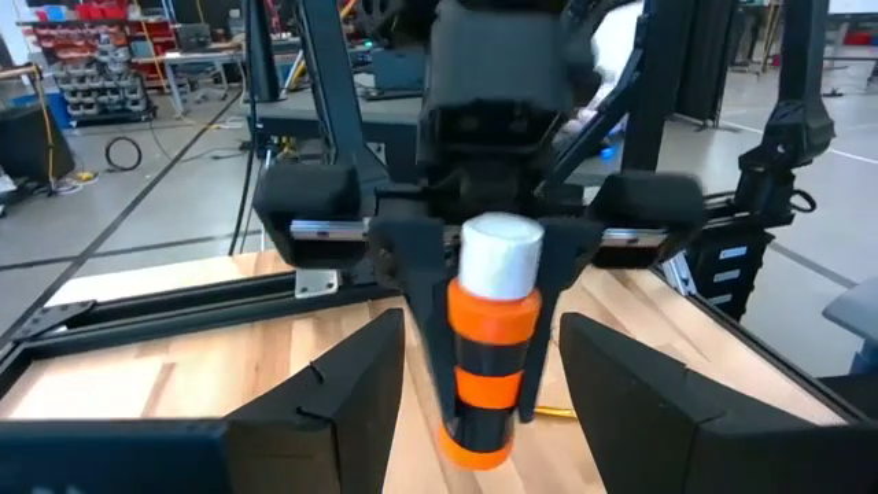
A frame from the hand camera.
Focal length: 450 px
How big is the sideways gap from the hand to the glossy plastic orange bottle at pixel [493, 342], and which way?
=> Looks like 0.7 centimetres to the right.
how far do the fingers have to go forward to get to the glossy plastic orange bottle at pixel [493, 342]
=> The glossy plastic orange bottle at pixel [493, 342] is 3.5 centimetres ahead.
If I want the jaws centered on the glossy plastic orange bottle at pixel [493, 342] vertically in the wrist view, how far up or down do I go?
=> Just 2.5 centimetres down.
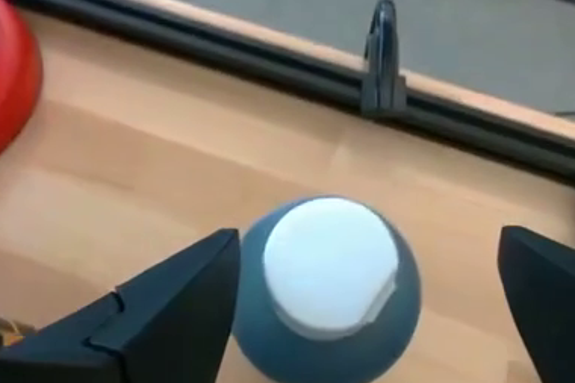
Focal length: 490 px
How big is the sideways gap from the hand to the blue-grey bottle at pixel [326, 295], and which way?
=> Looks like 1.2 centimetres to the left.
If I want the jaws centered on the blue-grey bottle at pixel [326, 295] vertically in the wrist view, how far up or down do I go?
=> Just 0.6 centimetres down.
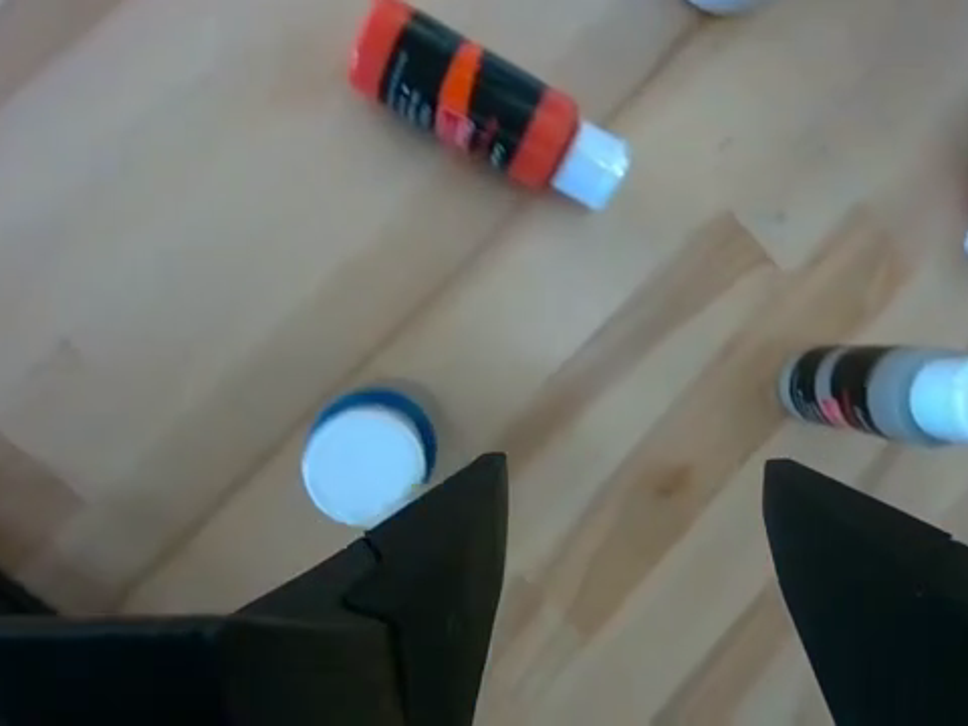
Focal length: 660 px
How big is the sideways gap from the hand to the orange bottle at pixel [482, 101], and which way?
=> Looks like 4.2 centimetres to the left.
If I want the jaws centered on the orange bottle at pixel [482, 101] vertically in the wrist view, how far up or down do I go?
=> Just 6.5 centimetres up.
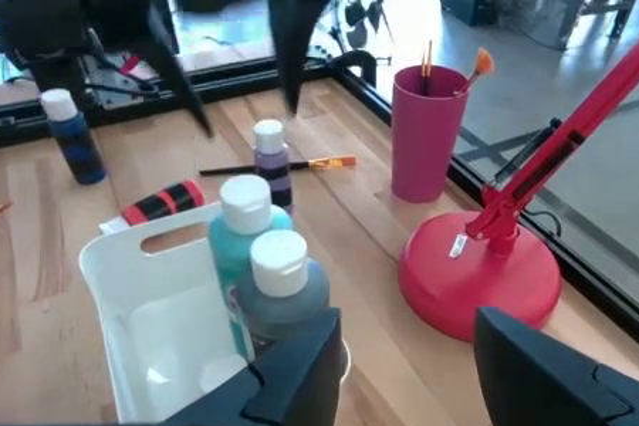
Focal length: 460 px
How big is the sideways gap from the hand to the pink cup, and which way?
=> Looks like 3.7 centimetres to the right.
